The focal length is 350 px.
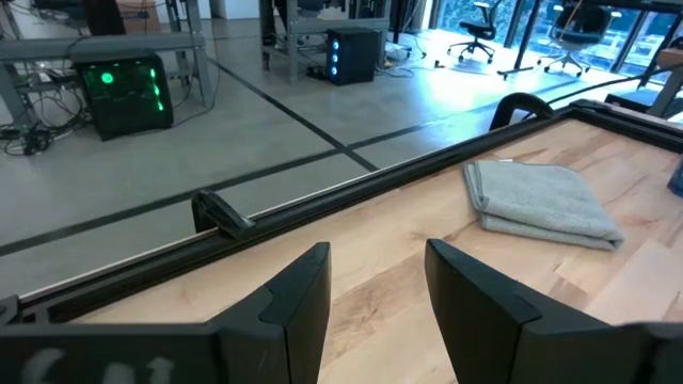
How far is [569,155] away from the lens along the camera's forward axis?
550 mm

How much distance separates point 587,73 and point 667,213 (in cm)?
453.1

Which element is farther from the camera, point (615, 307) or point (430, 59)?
point (430, 59)

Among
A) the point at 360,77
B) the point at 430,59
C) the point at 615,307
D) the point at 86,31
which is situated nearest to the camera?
the point at 615,307

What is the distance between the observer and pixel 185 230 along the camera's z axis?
1563 millimetres

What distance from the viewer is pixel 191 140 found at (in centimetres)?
225.3

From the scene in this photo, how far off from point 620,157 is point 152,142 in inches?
93.86

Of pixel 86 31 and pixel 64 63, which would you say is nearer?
pixel 64 63

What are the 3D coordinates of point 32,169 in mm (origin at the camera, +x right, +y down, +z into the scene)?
(-1726, -146, 1890)

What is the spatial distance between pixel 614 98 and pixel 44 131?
3.600m

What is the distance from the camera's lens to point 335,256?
0.326 metres

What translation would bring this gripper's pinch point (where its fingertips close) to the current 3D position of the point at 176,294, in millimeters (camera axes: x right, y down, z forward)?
(-146, 61, 168)

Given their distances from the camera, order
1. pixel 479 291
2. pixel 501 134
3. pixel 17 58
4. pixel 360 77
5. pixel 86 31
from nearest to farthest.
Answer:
pixel 479 291 < pixel 501 134 < pixel 17 58 < pixel 86 31 < pixel 360 77

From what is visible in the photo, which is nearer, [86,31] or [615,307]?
[615,307]

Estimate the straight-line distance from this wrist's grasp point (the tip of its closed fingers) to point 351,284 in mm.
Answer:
200

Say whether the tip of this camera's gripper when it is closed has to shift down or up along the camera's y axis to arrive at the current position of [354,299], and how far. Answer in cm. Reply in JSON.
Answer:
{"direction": "down", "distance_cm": 6.7}

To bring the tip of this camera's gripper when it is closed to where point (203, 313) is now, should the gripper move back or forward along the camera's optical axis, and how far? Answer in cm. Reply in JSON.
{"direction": "forward", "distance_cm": 15.6}

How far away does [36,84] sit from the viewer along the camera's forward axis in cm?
206.5

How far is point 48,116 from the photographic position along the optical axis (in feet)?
7.453

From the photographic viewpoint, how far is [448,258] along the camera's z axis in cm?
8.9

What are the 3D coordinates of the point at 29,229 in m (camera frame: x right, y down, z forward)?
(-1.391, 0.152, 1.508)

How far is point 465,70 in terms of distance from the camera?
4015 millimetres

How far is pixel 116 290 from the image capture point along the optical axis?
27.0cm

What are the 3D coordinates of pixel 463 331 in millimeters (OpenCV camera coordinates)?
(27, 31, 79)

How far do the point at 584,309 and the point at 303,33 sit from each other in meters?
3.269

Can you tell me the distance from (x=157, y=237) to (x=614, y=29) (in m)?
4.663

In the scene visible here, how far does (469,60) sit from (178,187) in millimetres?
3944
